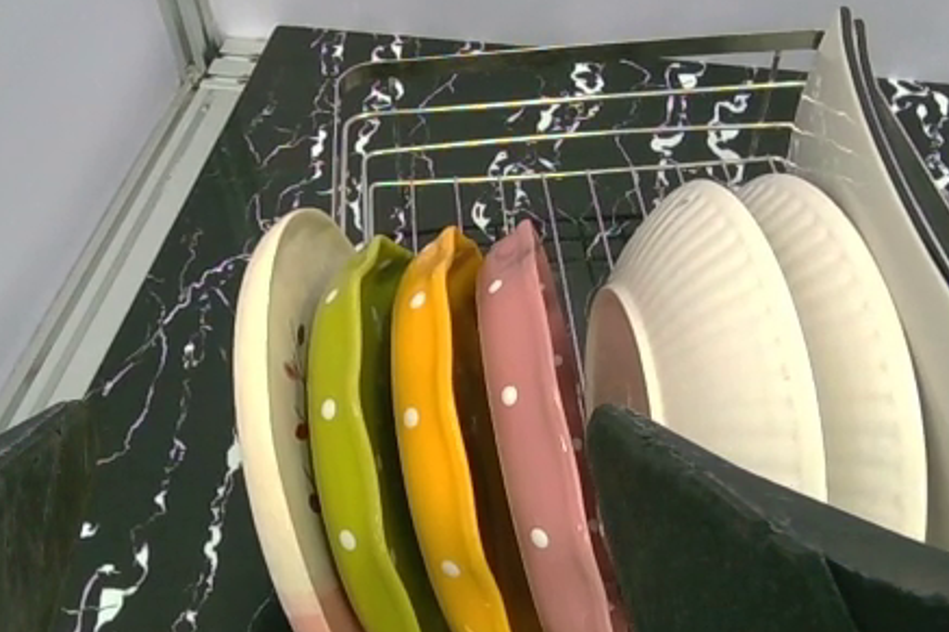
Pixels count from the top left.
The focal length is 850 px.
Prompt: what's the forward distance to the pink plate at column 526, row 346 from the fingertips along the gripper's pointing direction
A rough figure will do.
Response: 4 in

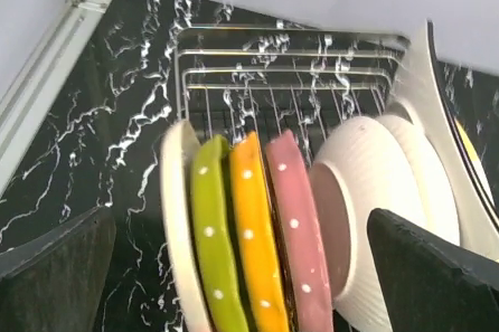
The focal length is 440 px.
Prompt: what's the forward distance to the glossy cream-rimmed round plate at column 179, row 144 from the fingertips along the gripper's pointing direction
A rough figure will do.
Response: 5 in

